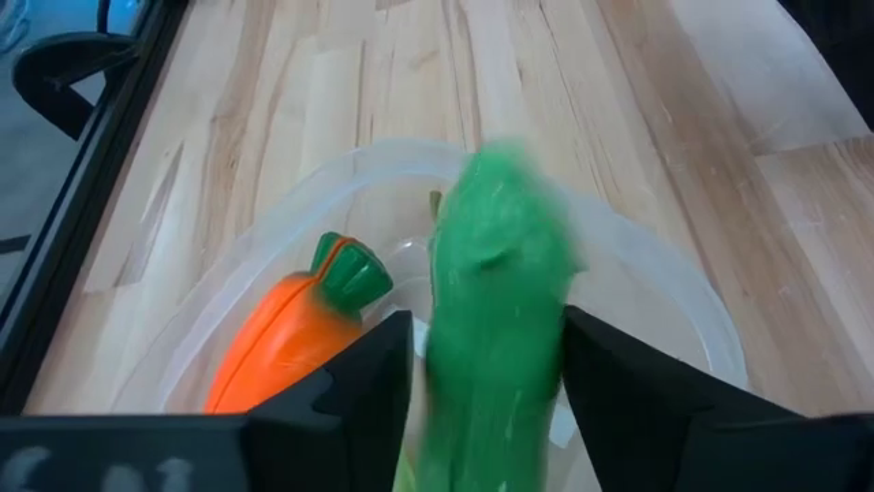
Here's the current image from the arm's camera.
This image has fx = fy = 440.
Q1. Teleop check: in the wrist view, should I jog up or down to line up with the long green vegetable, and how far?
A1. up by 26 mm

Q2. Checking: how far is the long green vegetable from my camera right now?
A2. 80 mm

